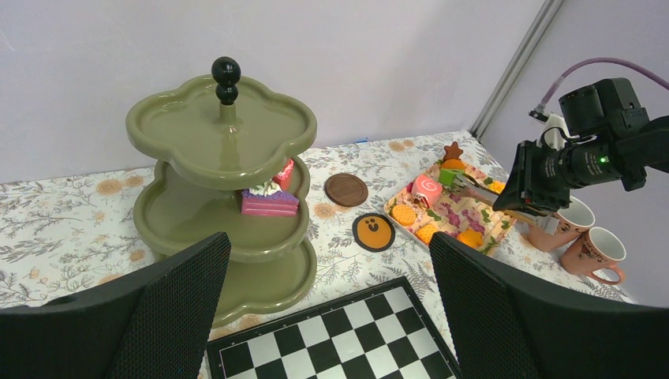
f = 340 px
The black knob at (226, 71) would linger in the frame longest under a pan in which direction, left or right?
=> left
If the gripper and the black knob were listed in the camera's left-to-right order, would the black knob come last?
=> no
